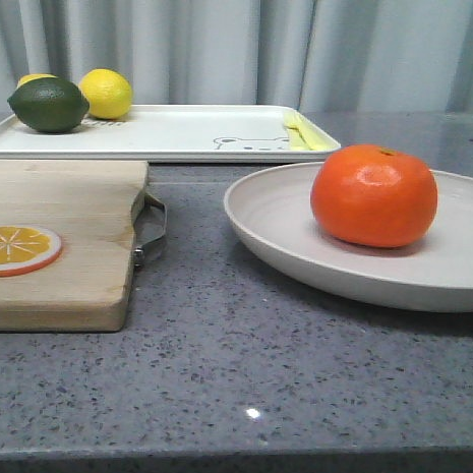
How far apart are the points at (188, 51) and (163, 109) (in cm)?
14.0
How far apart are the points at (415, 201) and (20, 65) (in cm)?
68.9
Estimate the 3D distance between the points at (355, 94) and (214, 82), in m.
0.240
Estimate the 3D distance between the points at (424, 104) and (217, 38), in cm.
33.8
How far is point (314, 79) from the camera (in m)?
0.746
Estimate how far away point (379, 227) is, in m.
0.282
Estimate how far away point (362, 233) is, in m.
0.286
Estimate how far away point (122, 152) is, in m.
0.480
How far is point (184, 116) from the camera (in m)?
0.714
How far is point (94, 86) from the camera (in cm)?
65.1
